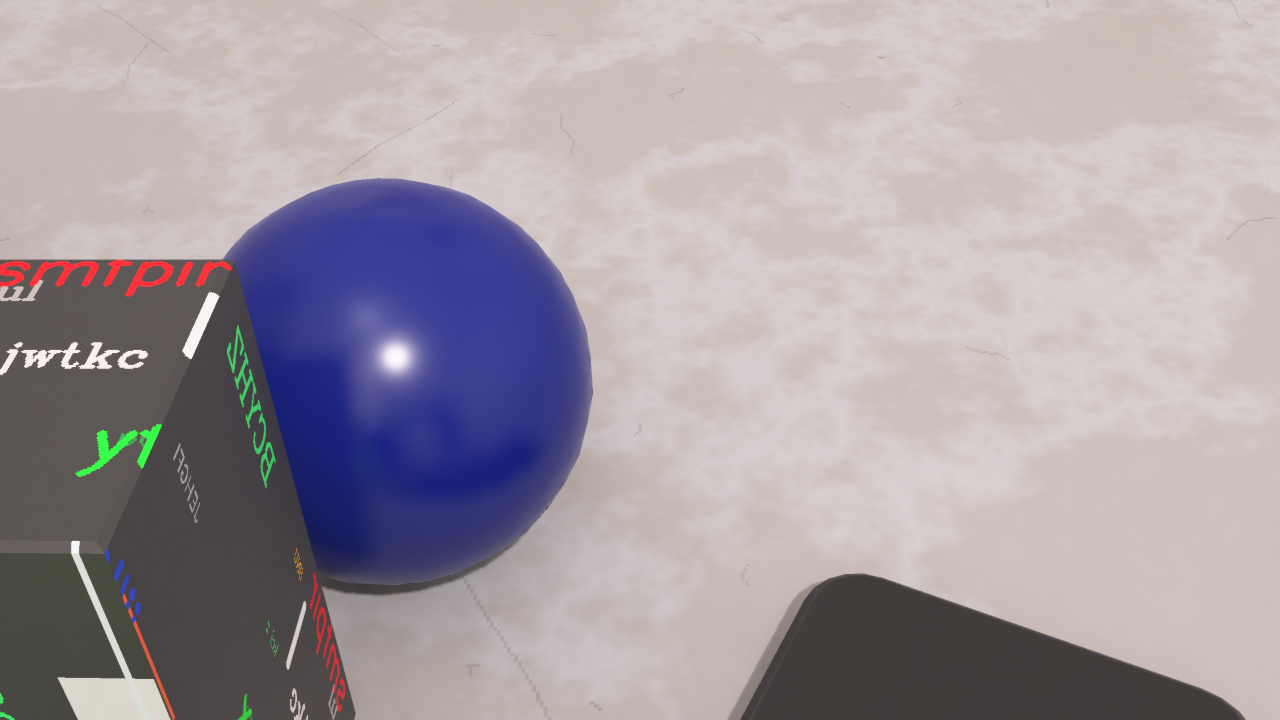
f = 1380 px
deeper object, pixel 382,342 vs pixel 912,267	Pixel 912,267.
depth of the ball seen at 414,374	19.6 centimetres.
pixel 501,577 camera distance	23.9 centimetres.
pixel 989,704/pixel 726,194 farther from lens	Pixel 726,194.
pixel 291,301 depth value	19.8 centimetres.
